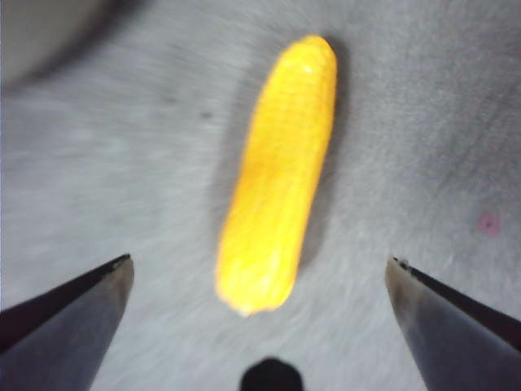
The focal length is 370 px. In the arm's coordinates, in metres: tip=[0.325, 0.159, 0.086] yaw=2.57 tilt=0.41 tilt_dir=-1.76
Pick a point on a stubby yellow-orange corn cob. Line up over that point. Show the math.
Stubby yellow-orange corn cob: pixel (291, 121)
Where the gripper would land: (278, 250)
Error right in the picture ≈ 0.004 m
Error up in the picture ≈ 0.061 m
Picture right, in the arm's axes = (cos(yaw), sin(yaw)) = (cos(2.57), sin(2.57)) = (-0.841, 0.541)
Picture up, in the arm's axes = (-sin(yaw), cos(yaw)) = (-0.541, -0.841)
Move = error right × picture right + error up × picture up = 0.004 × (-0.841, 0.541) + 0.061 × (-0.541, -0.841) = (-0.036, -0.049) m
Target = tip + move = (0.325, 0.159) + (-0.036, -0.049) = (0.289, 0.110) m
Distance to move = √((-0.036)² + (-0.049)²) = 0.061 m
Lined up before moving (within 0.02 m)? 0.061 ≥ 0.02, so no
